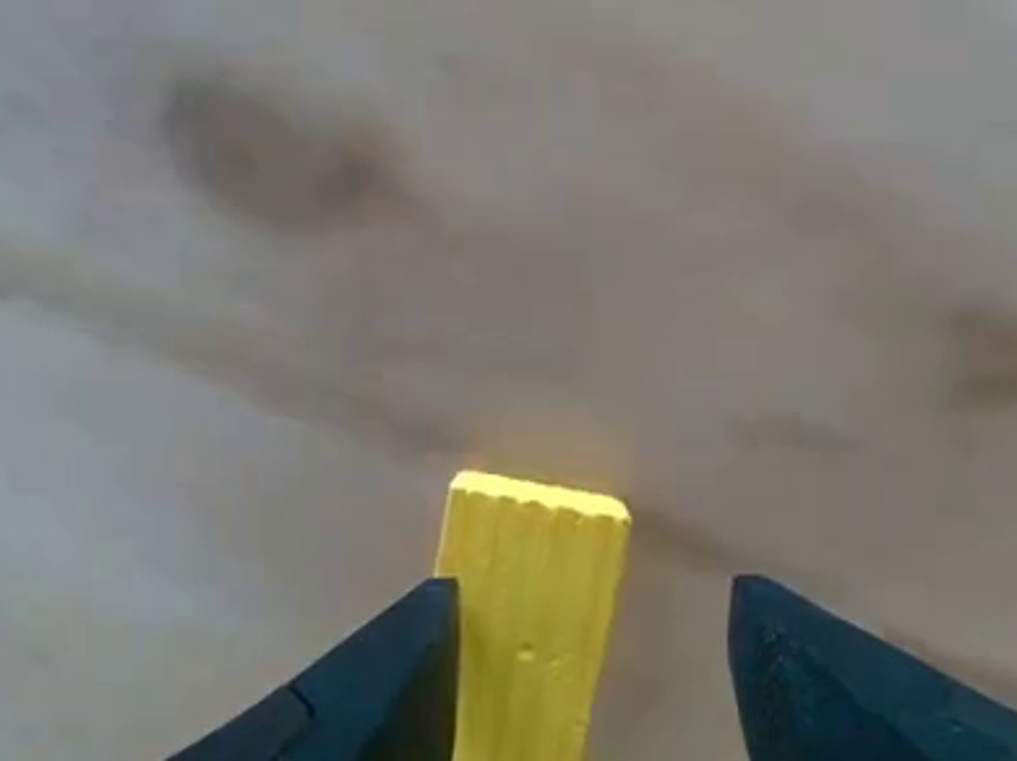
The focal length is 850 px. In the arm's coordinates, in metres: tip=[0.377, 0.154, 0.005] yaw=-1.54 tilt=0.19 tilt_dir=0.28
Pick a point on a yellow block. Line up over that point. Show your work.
Yellow block: at (535, 538)
Where the gripper would land: (605, 608)
Error right in the picture ≈ -0.010 m
Error up in the picture ≈ 0.008 m
Picture right, in the arm's axes = (cos(yaw), sin(yaw)) = (cos(-1.54), sin(-1.54)) = (0.031, -1.000)
Picture up, in the arm's axes = (-sin(yaw), cos(yaw)) = (1.000, 0.031)
Move = error right × picture right + error up × picture up = -0.010 × (0.031, -1.000) + 0.008 × (1.000, 0.031) = (0.008, 0.010) m
New position = tip + move = (0.377, 0.154) + (0.008, 0.010) = (0.385, 0.164) m
Length of the move = √(0.008² + 0.010²) = 0.013 m
Lined up to begin with (within 0.02 m)? 0.013 < 0.02, so yes
